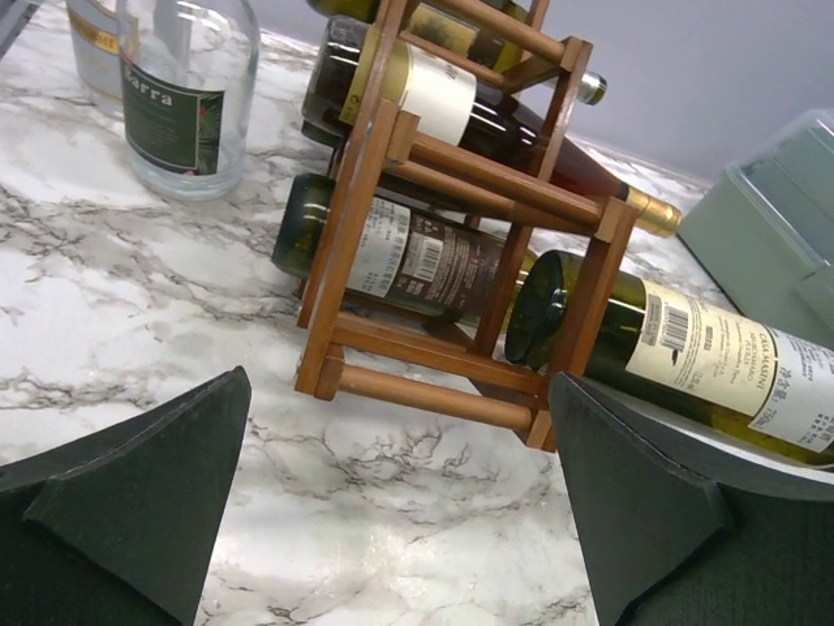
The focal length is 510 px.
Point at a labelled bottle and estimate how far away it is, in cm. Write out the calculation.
Pixel: (189, 52)
Edge pixels: (123, 100), (250, 100)
Apparent span = 250 - 123 = 127 px
Actual span ~ 8.8 cm
Distance = focal length * actual span / apparent span = 510 * 8.8 / 127 = 35.3 cm
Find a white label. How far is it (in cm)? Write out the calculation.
Pixel: (381, 251)
Edge pixels: (367, 294), (394, 204)
Apparent span = sqrt((394 - 367)**2 + (294 - 204)**2) = 94 px
Actual span ~ 6.5 cm
Distance = focal length * actual span / apparent span = 510 * 6.5 / 94 = 35.3 cm
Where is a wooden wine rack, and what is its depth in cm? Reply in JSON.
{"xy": [383, 142], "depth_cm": 20.3}
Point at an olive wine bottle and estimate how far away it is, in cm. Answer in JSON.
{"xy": [708, 364], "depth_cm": 26.7}
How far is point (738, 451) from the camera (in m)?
0.277
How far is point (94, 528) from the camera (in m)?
0.080
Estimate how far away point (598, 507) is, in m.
0.110
